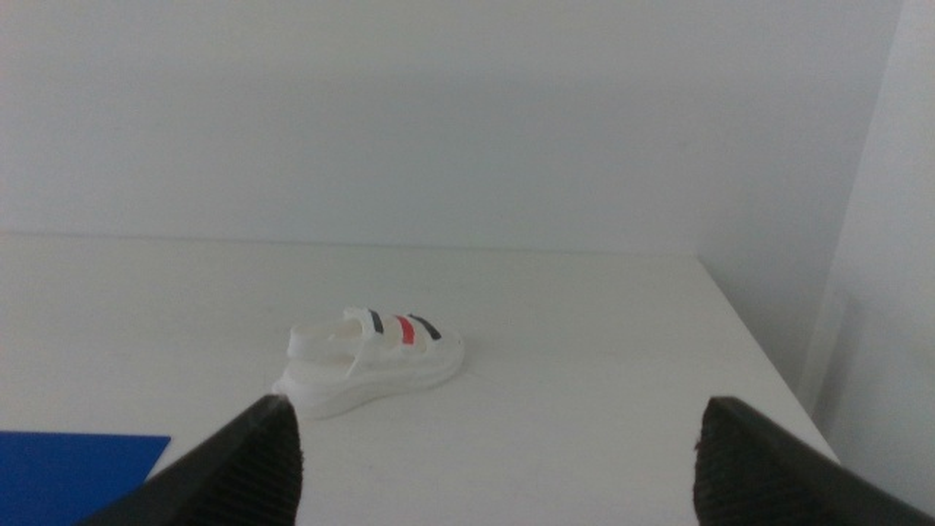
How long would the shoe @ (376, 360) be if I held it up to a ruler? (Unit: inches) 4.6 in.
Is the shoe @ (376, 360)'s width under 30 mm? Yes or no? No.
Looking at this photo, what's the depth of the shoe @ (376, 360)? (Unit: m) 0.424 m.
